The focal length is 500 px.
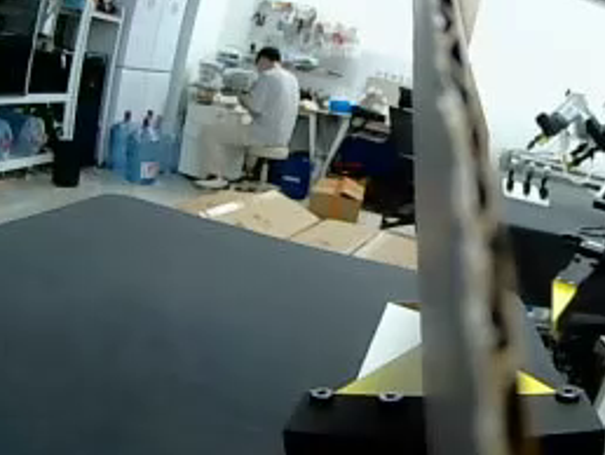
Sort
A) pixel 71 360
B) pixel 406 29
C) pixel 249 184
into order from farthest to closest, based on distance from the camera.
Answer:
pixel 406 29, pixel 249 184, pixel 71 360

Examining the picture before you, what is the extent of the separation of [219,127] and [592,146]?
3099 mm

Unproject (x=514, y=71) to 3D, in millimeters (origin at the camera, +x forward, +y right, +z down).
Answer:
(4434, 2079, -1563)

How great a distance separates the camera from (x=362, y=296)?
0.589 meters

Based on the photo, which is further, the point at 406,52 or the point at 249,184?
the point at 406,52

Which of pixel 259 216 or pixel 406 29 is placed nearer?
pixel 259 216

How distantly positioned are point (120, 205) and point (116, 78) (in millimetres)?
3414

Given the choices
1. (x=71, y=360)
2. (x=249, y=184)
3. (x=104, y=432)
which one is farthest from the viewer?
(x=249, y=184)

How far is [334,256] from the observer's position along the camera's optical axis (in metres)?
0.711

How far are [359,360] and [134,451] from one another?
23.0 centimetres

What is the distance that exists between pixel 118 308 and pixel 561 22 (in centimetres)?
515.7

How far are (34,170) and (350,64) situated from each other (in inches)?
124.74

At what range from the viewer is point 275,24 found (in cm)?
489.6

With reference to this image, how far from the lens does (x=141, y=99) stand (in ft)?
13.399

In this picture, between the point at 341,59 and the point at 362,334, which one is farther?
the point at 341,59

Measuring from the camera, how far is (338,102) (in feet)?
14.814

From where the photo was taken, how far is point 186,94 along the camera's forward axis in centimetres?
457.4

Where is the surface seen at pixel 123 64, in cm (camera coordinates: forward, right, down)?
(370.2, -152.1, -123.3)

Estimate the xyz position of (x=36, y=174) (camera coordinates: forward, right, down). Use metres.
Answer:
(3.321, -2.028, -0.312)

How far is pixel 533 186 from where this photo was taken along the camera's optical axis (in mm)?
1696

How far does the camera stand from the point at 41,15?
281.7cm

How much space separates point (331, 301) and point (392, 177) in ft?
12.004

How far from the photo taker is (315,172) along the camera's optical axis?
4.525m
